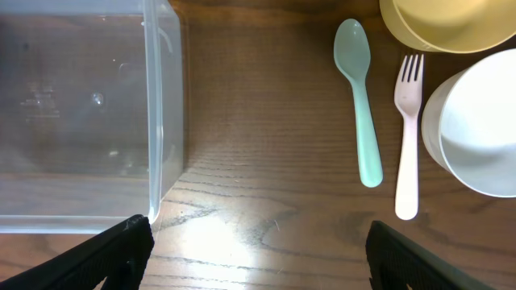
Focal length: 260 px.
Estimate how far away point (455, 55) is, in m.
0.246
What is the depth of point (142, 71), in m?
0.255
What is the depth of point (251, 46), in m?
0.250
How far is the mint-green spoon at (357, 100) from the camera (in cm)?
24.8
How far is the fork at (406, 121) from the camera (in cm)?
25.5
